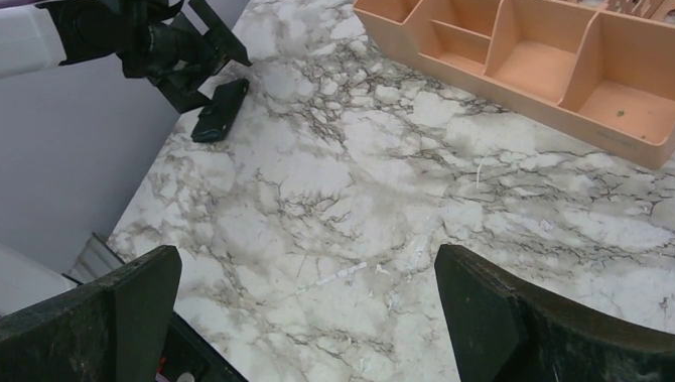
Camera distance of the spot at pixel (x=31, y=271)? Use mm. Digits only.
419
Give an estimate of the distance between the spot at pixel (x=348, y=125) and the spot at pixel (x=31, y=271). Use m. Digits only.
0.374
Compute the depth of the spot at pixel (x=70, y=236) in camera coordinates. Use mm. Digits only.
721
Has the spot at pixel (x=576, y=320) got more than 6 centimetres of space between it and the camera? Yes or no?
yes
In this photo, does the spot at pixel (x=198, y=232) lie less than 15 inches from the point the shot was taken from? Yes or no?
no
